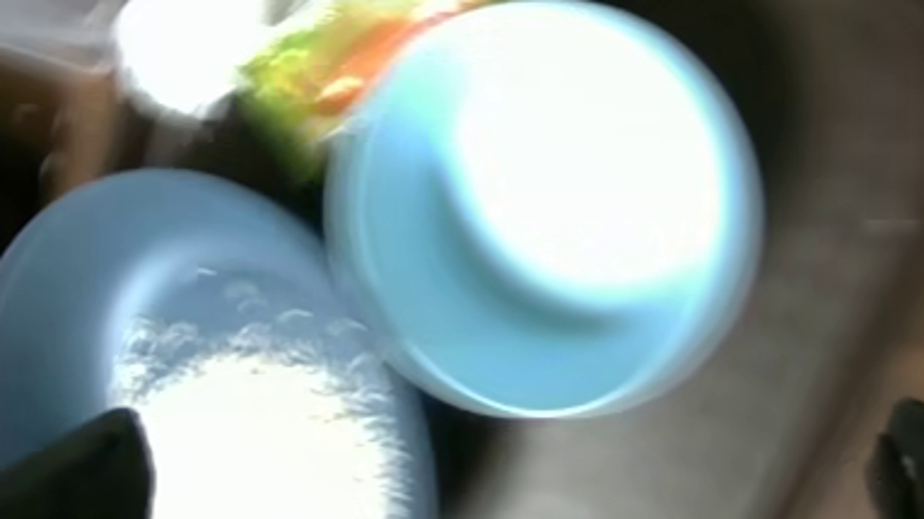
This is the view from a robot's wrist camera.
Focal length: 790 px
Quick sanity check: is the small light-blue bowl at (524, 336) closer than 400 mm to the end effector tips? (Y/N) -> Y.
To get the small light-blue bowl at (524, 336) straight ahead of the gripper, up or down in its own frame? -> Down.
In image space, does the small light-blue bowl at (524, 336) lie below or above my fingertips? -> Above.
